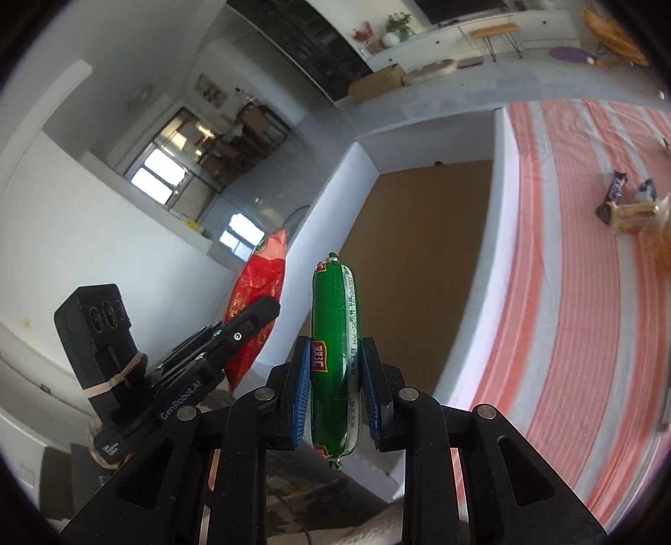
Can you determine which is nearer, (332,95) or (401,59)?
(401,59)

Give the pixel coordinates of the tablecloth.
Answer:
[587,294]

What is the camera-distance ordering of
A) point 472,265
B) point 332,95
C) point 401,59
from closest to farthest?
point 472,265
point 401,59
point 332,95

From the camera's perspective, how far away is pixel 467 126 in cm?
29.8

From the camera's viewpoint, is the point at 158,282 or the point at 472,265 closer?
the point at 472,265

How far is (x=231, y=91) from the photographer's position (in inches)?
122.88

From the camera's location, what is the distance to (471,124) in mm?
289

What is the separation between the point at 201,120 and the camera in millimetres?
3704

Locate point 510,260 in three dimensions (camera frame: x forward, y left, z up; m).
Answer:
(0.240, -0.200, 0.019)

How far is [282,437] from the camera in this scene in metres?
0.06

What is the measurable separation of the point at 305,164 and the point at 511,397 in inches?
107.58

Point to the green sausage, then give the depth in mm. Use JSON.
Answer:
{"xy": [336, 335], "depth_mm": 113}

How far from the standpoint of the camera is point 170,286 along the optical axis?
4.921ft

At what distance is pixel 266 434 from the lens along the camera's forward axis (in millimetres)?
63

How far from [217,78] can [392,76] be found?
280.7cm

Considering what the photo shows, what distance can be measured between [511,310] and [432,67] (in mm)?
2691

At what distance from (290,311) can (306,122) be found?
3.75 m

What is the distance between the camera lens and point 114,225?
1.16 meters

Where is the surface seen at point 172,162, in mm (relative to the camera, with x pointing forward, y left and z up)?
(3497, 2710, 1956)
